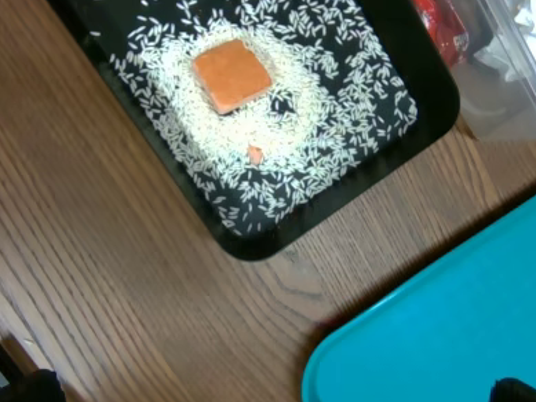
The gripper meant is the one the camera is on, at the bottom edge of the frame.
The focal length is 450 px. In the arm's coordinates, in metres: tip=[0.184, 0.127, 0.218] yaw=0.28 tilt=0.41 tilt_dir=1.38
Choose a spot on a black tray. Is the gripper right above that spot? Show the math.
Black tray: at (87, 14)
Going straight down, the gripper lands at: (215, 254)
Offset right in the picture ≈ -0.081 m
Offset up in the picture ≈ 0.157 m
Picture right, in the arm's axes = (cos(yaw), sin(yaw)) = (cos(0.28), sin(0.28)) = (0.961, 0.276)
Picture up, in the arm's axes = (-sin(yaw), cos(yaw)) = (-0.276, 0.961)
Move = offset right * picture right + offset up * picture up = -0.081 * (0.961, 0.276) + 0.157 * (-0.276, 0.961) = (-0.121, 0.129) m
Goal = tip + move = (0.184, 0.127) + (-0.121, 0.129) = (0.063, 0.256) m
Length of the move = sqrt((-0.121)^2 + 0.129^2) = 0.177 m
Lined up (within 0.02 m)? 0.177 >= 0.02, so no
